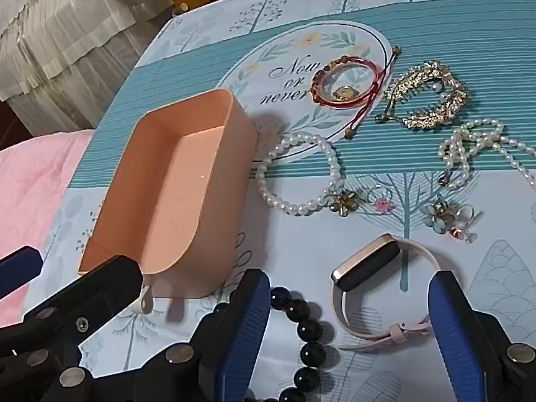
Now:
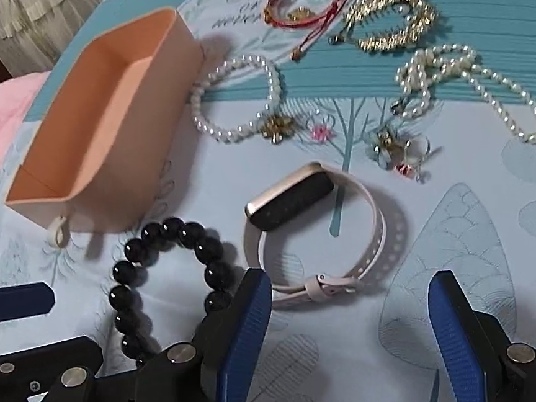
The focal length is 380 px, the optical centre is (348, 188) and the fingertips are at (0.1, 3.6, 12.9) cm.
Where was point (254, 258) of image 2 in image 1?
[339, 313]
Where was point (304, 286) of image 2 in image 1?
[389, 333]
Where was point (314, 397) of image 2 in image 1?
out of view
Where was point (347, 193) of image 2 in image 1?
[411, 255]
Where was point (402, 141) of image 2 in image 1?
[452, 210]
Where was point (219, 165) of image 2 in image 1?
[292, 236]
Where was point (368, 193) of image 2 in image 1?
[430, 254]
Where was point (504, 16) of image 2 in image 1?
[522, 86]
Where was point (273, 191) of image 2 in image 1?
[355, 259]
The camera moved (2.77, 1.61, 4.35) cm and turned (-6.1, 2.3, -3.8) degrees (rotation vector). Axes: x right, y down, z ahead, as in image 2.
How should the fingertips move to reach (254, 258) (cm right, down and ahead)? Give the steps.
Same point in image 1: (339, 313)
Lens distortion: small
With the camera's turn undone = (339, 313) rotated by (6.1, -2.3, 3.8) degrees = (317, 268)
Shift in x = 317 − 254 = 63 px
Pixels from centre = 317 − 348 = -31 px
Depth = (focal length × move right − pixels from centre × move ahead) ÷ shift = (380 × 2.77 − (-31) × 4.35) ÷ 63 = (1052.6 − (-134.85)) ÷ 63 = 1187.45 ÷ 63 = 18.8 cm
Right of the camera ≈ -4.8 cm
Down from the camera ≈ 3.6 cm
Offset = (right, down, depth) − fingertips = (-4.8, 3.6, 18.8) − (0.1, 3.6, 12.9) = (-4.9, 0.0, 5.9) cm
Would the fingertips close on that exact spot? no
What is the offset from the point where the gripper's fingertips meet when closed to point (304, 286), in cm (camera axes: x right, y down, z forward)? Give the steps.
Same point in image 1: (389, 333)
Lens distortion: small
With the camera's turn undone = (389, 333) rotated by (6.1, -2.3, 3.8) degrees = (364, 290)
Shift in x = 364 − 304 = 60 px
Pixels from centre = 364 − 348 = 16 px
Depth = (focal length × move right − pixels from centre × move ahead) ÷ shift = (380 × 2.77 − 16 × 4.35) ÷ 60 = (1052.6 − 69.6) ÷ 60 = 983 ÷ 60 = 16.4 cm
Right of the camera = (x − centre x) × depth ÷ focal length = (304 − 348) × 16.4 ÷ 380 = -1.9 cm
Down from the camera = (y − centre y) × depth ÷ focal length = (286 − 188) × 16.4 ÷ 380 = 4.2 cm
Offset = (right, down, depth) − fingertips = (-1.9, 4.2, 16.4) − (0.1, 3.6, 12.9) = (-2.0, 0.6, 3.5) cm
Would the fingertips close on that exact spot? no
